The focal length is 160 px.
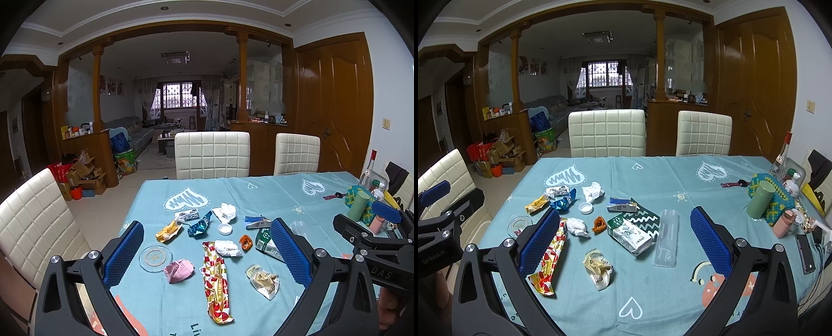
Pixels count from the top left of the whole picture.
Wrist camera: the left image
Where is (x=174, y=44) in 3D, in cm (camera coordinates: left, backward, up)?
(68.0, -239.7, 273.2)

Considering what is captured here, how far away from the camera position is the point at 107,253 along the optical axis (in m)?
0.07

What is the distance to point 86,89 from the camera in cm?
166.9

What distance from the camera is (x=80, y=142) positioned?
69.34 inches

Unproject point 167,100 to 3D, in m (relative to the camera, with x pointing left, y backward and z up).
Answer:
(1.392, -5.034, 2.658)

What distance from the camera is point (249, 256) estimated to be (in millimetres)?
356

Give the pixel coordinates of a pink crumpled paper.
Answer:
(178, 270)

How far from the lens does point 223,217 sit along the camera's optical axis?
49.8cm

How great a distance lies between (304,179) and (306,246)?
0.81m

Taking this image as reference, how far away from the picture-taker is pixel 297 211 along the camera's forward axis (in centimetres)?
51.3

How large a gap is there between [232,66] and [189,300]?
5159 millimetres

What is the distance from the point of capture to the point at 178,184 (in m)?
0.70

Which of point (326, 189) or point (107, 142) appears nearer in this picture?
point (326, 189)

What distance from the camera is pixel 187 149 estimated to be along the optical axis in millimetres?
794

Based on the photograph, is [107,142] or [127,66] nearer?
[107,142]

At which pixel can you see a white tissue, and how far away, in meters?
[227,248], 0.355 meters

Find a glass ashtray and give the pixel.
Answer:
(155,257)

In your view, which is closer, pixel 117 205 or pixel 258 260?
pixel 258 260

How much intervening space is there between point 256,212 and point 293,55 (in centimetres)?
246.1

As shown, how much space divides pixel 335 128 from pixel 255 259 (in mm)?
1725

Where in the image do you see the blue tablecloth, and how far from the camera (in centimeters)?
(272,189), 66.1 centimeters

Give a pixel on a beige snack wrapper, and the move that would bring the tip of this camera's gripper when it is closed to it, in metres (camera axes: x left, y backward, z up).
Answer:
[264, 280], offset (-0.119, -0.133, -0.186)

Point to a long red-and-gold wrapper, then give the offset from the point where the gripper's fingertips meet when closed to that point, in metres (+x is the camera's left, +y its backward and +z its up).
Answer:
(216,282), offset (-0.019, -0.146, -0.186)
